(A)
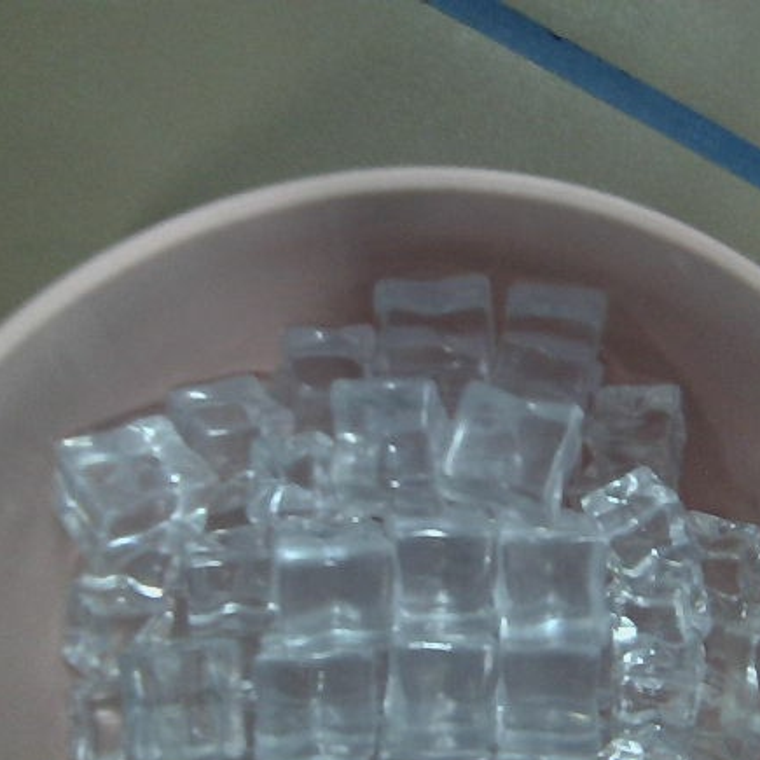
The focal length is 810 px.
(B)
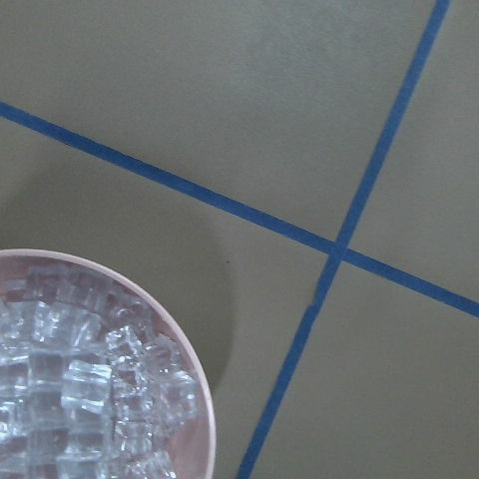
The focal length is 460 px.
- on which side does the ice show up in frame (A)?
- Right.
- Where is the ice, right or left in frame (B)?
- Left.
